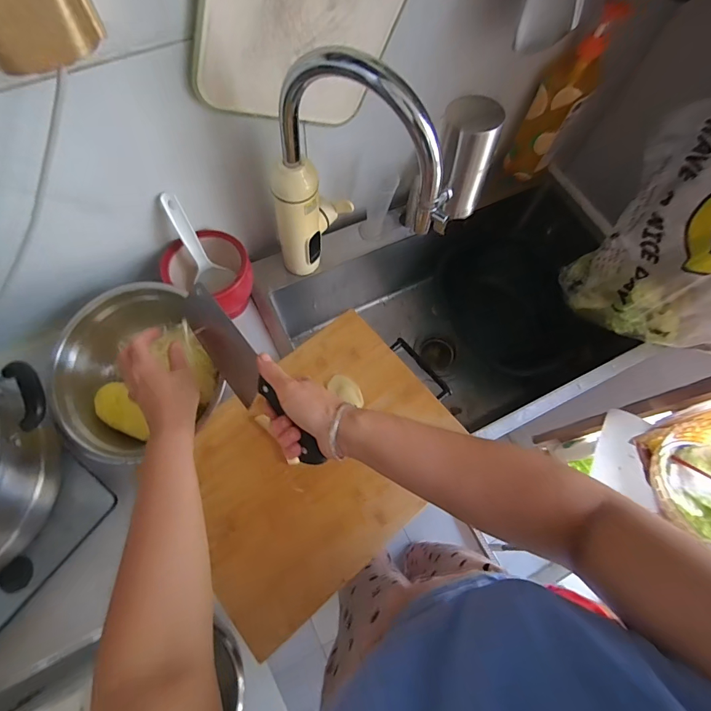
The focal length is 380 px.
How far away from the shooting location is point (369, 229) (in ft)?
2.312

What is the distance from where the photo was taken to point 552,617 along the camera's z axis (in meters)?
0.226

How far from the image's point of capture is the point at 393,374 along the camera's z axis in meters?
0.589

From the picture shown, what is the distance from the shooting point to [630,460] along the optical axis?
838 millimetres

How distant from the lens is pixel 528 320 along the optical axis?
90.5 cm

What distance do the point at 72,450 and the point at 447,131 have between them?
23.23 inches

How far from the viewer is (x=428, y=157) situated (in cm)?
34.9

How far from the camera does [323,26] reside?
0.413 meters

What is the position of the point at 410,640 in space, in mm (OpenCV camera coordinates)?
(36, 188, 248)

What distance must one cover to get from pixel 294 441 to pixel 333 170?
1.520ft

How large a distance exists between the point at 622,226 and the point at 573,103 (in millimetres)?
229

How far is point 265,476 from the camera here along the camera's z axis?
1.740 ft

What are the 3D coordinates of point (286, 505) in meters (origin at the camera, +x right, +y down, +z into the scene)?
(-0.096, 0.208, 0.517)

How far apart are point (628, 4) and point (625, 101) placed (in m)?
0.154

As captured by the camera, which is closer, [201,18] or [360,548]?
[201,18]

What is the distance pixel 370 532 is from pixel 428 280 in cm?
55.5

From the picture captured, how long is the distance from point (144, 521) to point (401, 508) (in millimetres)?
318

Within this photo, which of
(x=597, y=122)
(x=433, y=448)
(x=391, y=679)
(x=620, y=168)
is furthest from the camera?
(x=597, y=122)

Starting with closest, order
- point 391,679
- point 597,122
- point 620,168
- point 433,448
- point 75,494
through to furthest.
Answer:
point 391,679 → point 433,448 → point 75,494 → point 620,168 → point 597,122

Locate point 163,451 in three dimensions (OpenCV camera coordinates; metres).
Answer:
(-0.201, 0.100, 0.389)

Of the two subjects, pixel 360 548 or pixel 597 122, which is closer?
pixel 360 548

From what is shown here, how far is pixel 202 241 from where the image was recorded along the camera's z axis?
574mm

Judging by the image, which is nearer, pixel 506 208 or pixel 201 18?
pixel 201 18
